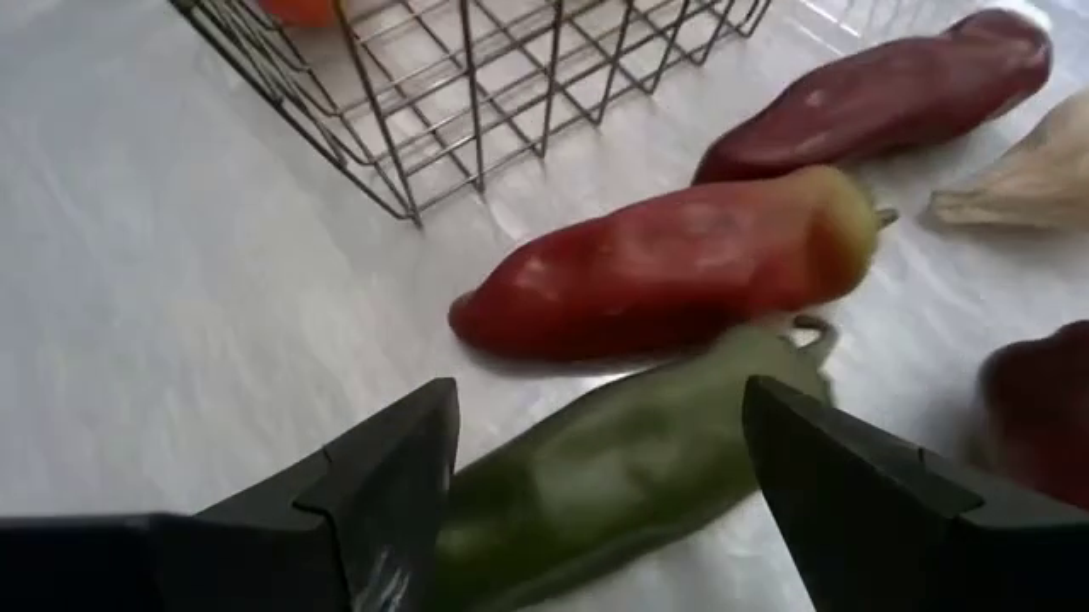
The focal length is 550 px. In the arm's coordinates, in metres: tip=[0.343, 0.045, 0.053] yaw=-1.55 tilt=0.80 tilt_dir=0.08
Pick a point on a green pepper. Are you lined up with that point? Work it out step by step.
Green pepper: at (621, 459)
Where the gripper would land, going straight down: (595, 432)
Gap right in the image ≈ 0.006 m
Gap up in the image ≈ -0.006 m
Image right, in the arm's axes = (cos(yaw), sin(yaw)) = (cos(-1.55), sin(-1.55)) = (0.021, -1.000)
Image up, in the arm's axes = (-sin(yaw), cos(yaw)) = (1.000, 0.021)
Move = gap right × image right + gap up × image up = 0.006 × (0.021, -1.000) + (-0.006) × (1.000, 0.021) = (-0.006, -0.006) m
New position = tip + move = (0.343, 0.045) + (-0.006, -0.006) = (0.337, 0.039) m
Distance to move = √((-0.006)² + (-0.006)²) = 0.008 m
Lined up (within 0.02 m)? 0.008 < 0.02, so yes
